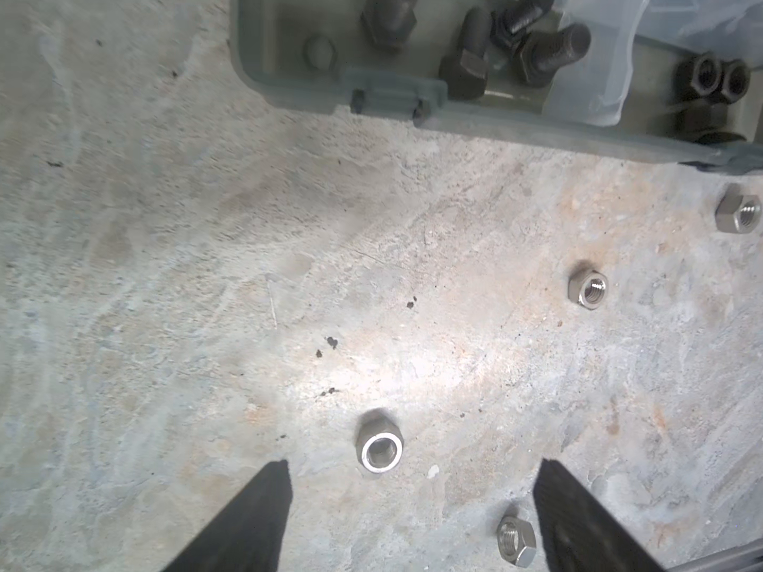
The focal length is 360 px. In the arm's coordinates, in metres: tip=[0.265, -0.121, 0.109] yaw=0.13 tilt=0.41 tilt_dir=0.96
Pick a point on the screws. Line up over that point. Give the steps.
Screws: at (554, 52)
Where the gripper would land: (354, 341)
Error right in the image ~ 0.092 m
Error up in the image ~ 0.134 m
Image right, in the arm's axes = (cos(yaw), sin(yaw)) = (cos(0.13), sin(0.13)) = (0.992, 0.130)
Image up, in the arm's axes = (-sin(yaw), cos(yaw)) = (-0.130, 0.992)
Move = error right * image right + error up * image up = 0.092 * (0.992, 0.130) + 0.134 * (-0.130, 0.992) = (0.074, 0.145) m
New position = tip + move = (0.265, -0.121) + (0.074, 0.145) = (0.339, 0.024) m
Length of the move = sqrt(0.074**2 + 0.145**2) = 0.163 m
Lined up before the move (within 0.02 m)? 0.163 >= 0.02, so no
